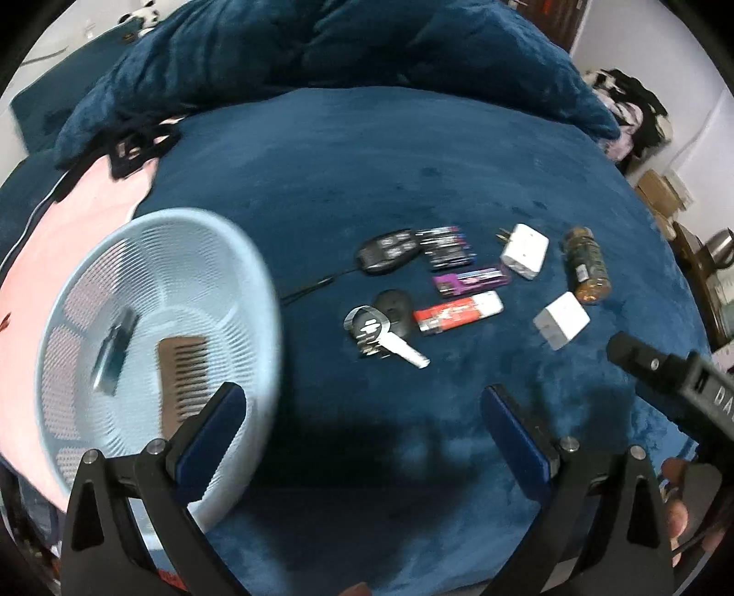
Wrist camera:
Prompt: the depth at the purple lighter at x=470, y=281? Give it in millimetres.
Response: Depth: 246 mm.

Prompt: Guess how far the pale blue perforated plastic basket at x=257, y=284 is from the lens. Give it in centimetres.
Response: About 15.6 cm from the camera.

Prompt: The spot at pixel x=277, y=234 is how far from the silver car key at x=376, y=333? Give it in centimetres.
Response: Around 14.7 cm.

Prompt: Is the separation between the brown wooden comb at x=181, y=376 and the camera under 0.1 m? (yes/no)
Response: no

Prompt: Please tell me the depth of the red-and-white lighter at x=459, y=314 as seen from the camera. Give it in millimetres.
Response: 229 mm.

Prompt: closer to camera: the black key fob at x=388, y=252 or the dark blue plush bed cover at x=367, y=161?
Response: Pretty sure it's the black key fob.

